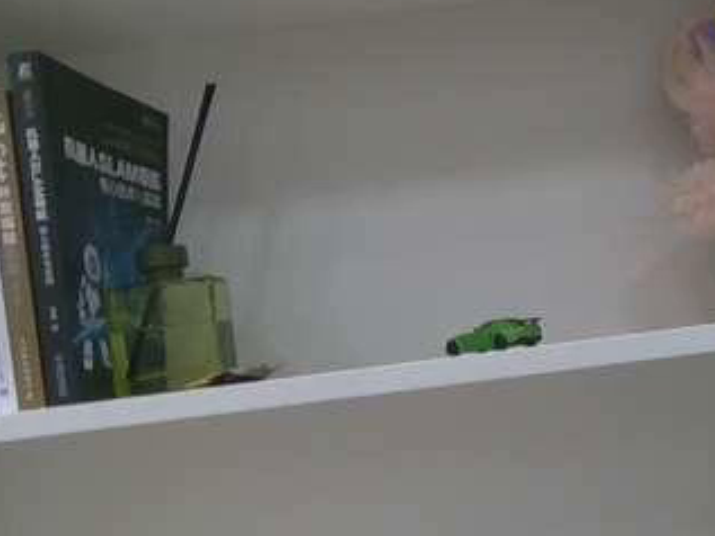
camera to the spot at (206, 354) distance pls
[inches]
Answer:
27.7
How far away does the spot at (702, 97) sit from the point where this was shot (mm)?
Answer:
742
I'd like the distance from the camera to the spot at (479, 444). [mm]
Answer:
803
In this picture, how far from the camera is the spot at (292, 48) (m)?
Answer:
0.855
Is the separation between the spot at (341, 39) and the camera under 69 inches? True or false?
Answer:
true
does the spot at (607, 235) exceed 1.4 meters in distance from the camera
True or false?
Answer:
false
